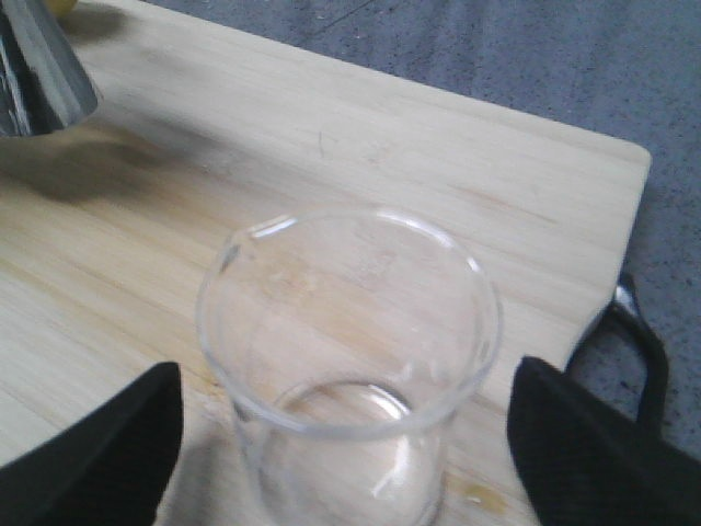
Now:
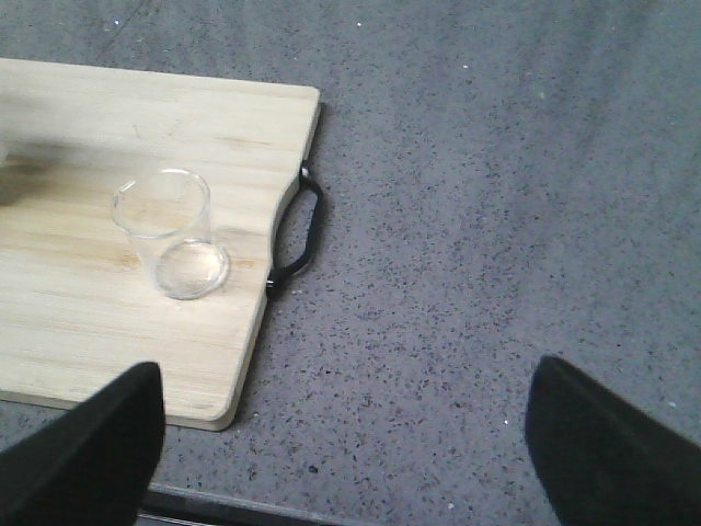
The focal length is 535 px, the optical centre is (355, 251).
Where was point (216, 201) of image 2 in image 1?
[432, 306]
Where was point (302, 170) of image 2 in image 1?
[617, 291]
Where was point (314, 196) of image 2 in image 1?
[630, 353]
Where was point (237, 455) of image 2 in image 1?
out of view
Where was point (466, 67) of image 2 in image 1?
out of view
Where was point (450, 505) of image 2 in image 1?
out of view
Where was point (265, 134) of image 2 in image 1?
[545, 201]
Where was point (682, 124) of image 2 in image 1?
out of view
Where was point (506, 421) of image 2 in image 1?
out of view
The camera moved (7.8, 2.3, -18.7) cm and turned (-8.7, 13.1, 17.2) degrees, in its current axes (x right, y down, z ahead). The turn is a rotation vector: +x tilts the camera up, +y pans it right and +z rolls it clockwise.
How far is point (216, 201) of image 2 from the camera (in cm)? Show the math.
Match in image 1: (432, 306)
Lens distortion: small
Without the rotation = (432, 306) rotated by (8.7, -13.1, -17.2) degrees = (311, 219)
Disparity in x = 311 - 216 = 95 px
Pixels from centre = 311 - 355 = -44 px
Depth = (focal length × move right - pixels from centre × move ahead) / disparity = (535 × 7.8 - (-44) × (-18.7)) / 95 = (4173 - 822.8) / 95 = 3350.2 / 95 = 35.3 cm
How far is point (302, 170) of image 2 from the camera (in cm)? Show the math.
Match in image 1: (617, 291)
Lens distortion: small
Without the rotation = (617, 291) rotated by (8.7, -13.1, -17.2) degrees = (470, 154)
Disparity in x = 470 - 302 = 168 px
Pixels from centre = 470 - 355 = 115 px
Depth = (focal length × move right - pixels from centre × move ahead) / disparity = (535 × 7.8 - 115 × (-18.7)) / 168 = (4173 - (-2150.5)) / 168 = 6323.5 / 168 = 37.6 cm
